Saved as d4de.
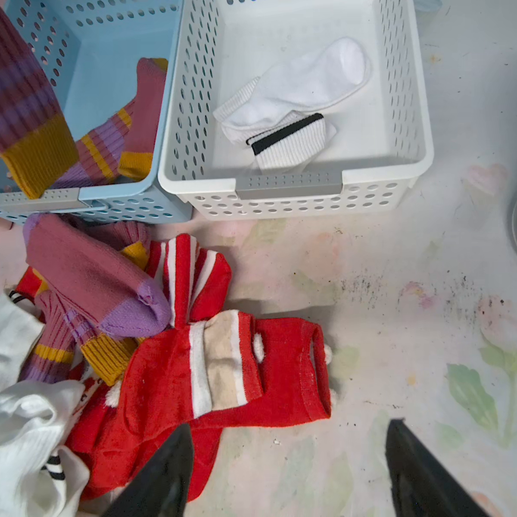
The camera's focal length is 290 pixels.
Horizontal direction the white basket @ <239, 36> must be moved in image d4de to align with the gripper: right.
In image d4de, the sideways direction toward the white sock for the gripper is right.
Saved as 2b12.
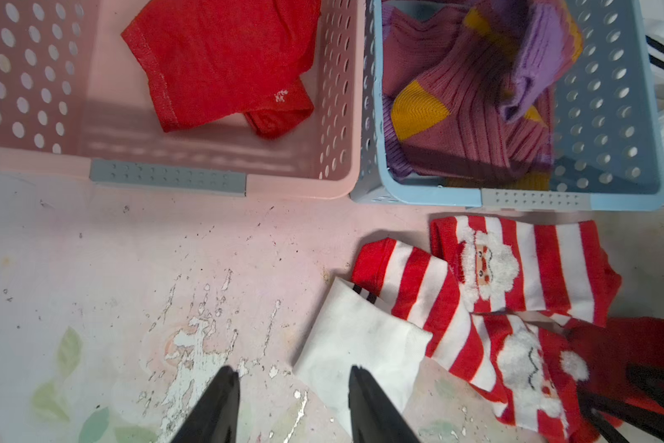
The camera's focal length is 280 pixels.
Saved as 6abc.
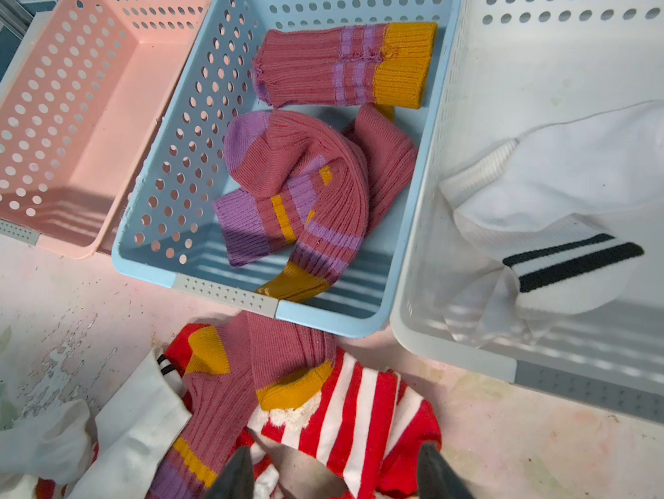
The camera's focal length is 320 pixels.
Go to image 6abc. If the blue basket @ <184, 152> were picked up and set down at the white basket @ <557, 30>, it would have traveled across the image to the right.
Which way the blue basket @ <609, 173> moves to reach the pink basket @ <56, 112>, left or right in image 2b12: left.
